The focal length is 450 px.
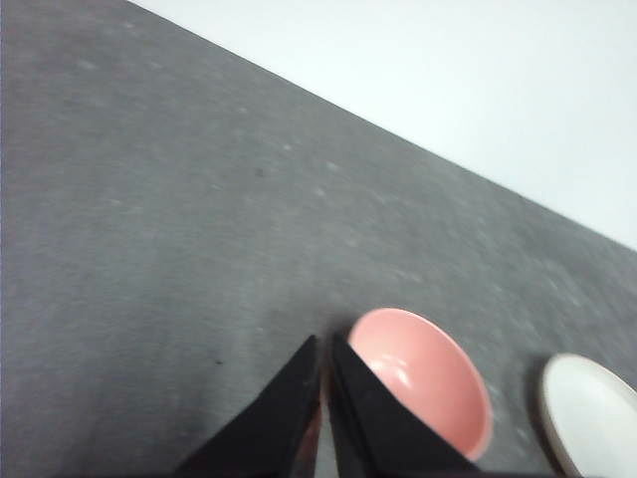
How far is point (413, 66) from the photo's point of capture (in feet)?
2.316

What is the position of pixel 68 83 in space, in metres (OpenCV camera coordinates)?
(-0.255, -0.155, 0.450)

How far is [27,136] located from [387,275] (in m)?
0.356

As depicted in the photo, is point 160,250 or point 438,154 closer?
point 160,250

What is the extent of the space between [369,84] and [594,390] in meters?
0.524

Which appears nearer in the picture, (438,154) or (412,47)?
(412,47)

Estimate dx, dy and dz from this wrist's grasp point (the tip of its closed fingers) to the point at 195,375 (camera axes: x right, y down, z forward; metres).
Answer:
(-0.088, 0.061, 0.180)

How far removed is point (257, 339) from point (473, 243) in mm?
396

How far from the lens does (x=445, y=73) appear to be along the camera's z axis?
2.344 feet

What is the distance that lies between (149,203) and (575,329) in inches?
21.94

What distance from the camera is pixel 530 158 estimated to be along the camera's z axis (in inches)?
32.50

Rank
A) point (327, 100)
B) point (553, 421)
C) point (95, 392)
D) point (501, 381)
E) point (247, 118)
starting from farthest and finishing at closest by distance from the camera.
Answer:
1. point (327, 100)
2. point (247, 118)
3. point (501, 381)
4. point (553, 421)
5. point (95, 392)

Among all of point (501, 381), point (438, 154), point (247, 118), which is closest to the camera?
point (501, 381)

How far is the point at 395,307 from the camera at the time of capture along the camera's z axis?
0.457 metres

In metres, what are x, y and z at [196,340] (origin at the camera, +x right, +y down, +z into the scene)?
(-0.092, 0.071, 0.322)

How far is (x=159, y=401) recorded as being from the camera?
0.281 m

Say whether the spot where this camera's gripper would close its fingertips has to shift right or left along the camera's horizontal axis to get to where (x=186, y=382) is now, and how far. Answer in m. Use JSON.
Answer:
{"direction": "left", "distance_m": 0.092}

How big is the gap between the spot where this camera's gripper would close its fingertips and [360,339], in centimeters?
21.5

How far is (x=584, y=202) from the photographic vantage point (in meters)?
0.895

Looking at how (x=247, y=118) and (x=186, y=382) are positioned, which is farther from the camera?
(x=247, y=118)

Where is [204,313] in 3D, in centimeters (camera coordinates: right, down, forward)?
(-9.1, 5.5, 34.1)

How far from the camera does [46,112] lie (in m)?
0.406

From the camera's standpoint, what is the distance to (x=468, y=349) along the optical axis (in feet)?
1.535

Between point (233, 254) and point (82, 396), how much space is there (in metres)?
0.167

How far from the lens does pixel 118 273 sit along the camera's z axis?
1.077ft

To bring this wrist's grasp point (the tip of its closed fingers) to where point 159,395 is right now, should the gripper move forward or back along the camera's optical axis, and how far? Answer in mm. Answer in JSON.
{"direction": "forward", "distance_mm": 160}

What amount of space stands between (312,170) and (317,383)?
0.474m
